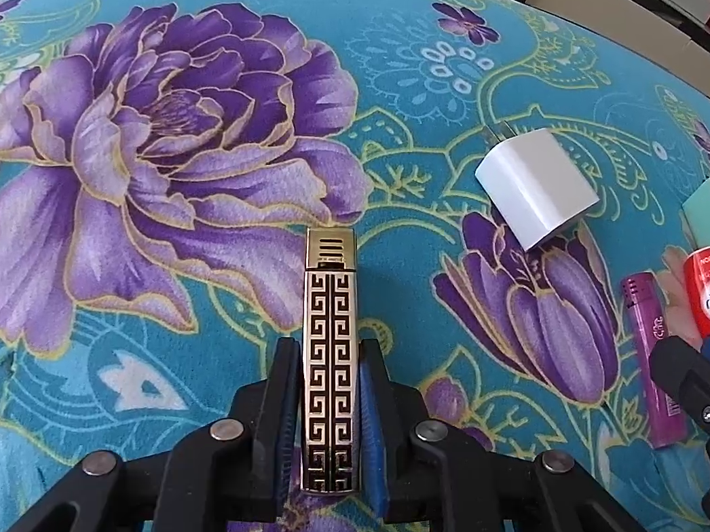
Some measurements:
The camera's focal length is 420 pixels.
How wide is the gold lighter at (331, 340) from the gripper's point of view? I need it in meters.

roughly 0.015 m

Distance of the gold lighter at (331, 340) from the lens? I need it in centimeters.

roughly 11.1 cm

